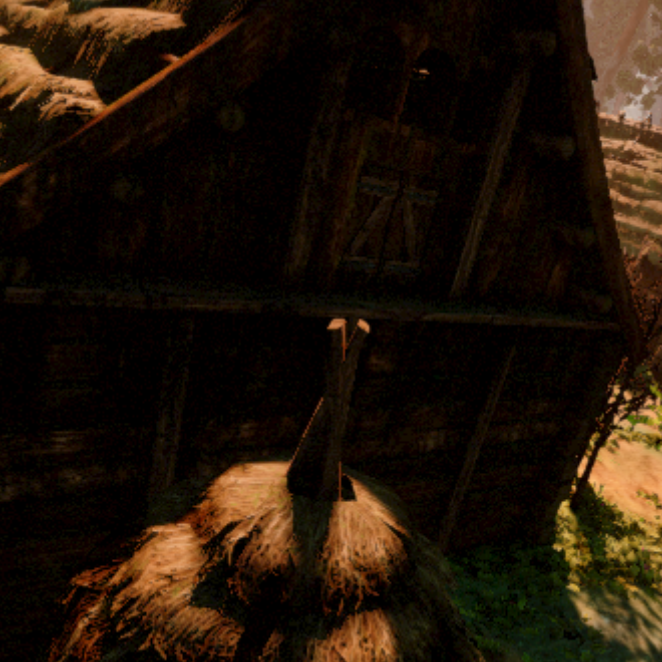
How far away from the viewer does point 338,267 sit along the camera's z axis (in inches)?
255

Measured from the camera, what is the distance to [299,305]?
19.1 ft

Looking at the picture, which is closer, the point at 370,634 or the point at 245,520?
the point at 370,634

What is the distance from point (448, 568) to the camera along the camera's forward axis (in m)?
3.52

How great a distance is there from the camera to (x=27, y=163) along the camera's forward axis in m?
4.47

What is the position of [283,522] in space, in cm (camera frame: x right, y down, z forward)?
(-21, 93, 305)

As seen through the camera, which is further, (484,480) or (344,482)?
(484,480)

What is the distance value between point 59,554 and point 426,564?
3881mm

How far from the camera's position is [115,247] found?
5.40 metres

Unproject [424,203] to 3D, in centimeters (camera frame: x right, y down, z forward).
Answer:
(100, -128, 670)

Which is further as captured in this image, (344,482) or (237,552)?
(344,482)

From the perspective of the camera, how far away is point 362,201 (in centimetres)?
638

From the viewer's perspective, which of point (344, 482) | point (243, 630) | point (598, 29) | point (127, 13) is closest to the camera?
point (243, 630)

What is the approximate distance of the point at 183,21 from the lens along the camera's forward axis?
5.10 meters

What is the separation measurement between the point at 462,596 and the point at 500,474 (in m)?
1.76

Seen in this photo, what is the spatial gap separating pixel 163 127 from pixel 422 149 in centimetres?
270

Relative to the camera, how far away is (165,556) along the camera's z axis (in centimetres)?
312

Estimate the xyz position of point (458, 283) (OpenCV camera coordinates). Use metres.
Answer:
(1.46, -0.50, 7.16)

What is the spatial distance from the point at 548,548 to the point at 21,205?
8.45 m

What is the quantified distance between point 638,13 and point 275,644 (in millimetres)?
64777

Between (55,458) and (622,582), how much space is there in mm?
8089

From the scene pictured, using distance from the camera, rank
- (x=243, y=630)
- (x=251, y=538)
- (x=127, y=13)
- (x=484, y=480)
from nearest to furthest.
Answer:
(x=243, y=630) < (x=251, y=538) < (x=127, y=13) < (x=484, y=480)

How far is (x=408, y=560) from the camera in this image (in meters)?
3.16
